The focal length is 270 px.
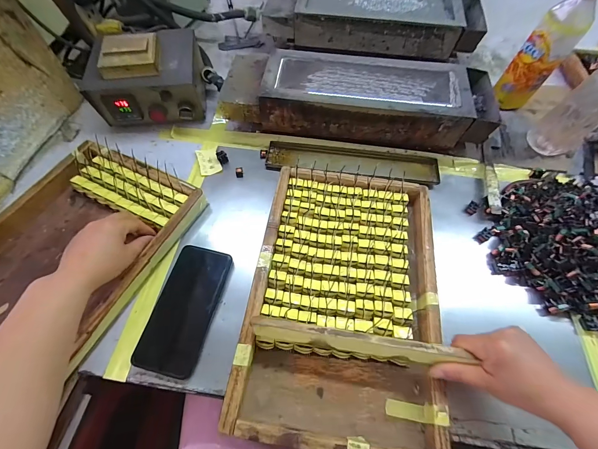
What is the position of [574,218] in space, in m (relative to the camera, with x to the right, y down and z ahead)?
(0.405, -0.008, 0.402)

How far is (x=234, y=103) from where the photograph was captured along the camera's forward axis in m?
0.45

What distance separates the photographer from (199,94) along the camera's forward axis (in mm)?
508

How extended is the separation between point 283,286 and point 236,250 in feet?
0.33

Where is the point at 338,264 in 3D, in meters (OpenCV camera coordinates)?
(0.055, 0.056, 0.381)

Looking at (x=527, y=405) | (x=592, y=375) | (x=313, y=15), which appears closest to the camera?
(x=527, y=405)

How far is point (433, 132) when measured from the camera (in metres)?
0.46

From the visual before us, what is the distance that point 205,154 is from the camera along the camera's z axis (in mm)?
496

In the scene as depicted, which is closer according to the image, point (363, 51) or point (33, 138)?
point (33, 138)

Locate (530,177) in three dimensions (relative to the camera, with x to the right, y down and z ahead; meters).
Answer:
(0.412, -0.084, 0.487)

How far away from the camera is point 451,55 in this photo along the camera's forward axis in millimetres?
587

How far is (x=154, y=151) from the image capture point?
49.2cm

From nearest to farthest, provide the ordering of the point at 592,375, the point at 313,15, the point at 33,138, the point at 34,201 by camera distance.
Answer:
the point at 592,375
the point at 34,201
the point at 33,138
the point at 313,15

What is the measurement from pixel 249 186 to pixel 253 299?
0.690 feet

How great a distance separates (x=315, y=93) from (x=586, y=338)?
1.682 ft

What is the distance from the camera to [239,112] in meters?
0.47

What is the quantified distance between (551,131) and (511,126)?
66 mm

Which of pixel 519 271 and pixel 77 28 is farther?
pixel 77 28

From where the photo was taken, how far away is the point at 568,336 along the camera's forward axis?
372mm

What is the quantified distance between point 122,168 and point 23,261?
0.19 meters

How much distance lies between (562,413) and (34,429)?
441 millimetres

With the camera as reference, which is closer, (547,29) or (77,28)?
(547,29)

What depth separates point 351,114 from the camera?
1.449ft
